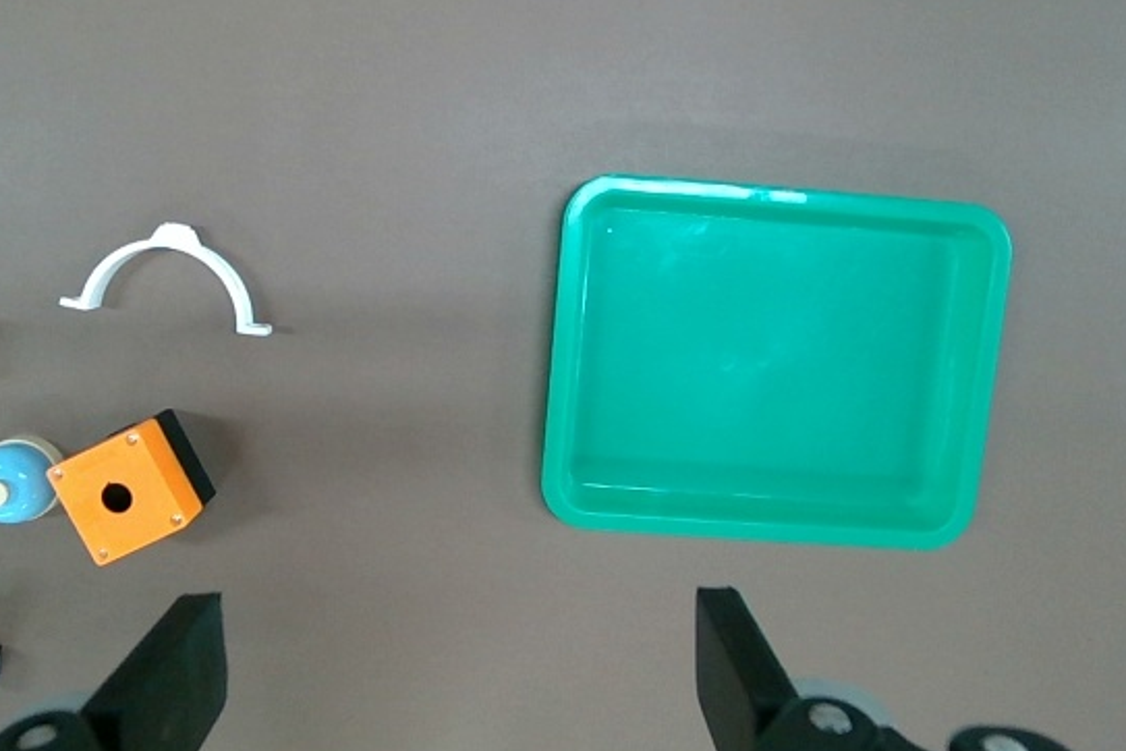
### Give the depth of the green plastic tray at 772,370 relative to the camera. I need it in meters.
0.619 m

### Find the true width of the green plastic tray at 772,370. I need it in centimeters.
33.1 cm

